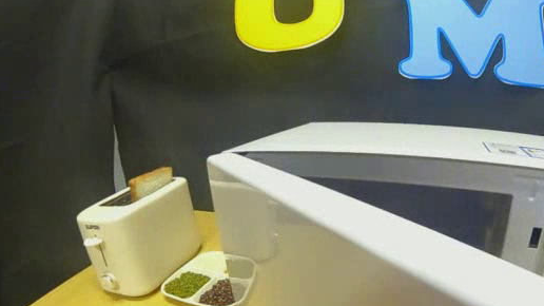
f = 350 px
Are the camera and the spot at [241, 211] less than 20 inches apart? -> Yes.
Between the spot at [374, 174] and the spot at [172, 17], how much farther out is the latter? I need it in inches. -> The spot at [172, 17] is farther from the camera than the spot at [374, 174] by 25.0 inches.
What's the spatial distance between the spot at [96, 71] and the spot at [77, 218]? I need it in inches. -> The spot at [77, 218] lies at a distance from the spot at [96, 71] of about 28.0 inches.
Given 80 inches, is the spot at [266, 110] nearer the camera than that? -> Yes.
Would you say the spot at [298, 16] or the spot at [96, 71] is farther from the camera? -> Of the spot at [298, 16] and the spot at [96, 71], the one sitting further away is the spot at [96, 71].
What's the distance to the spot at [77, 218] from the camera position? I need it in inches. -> The camera depth at the spot at [77, 218] is 19.8 inches.
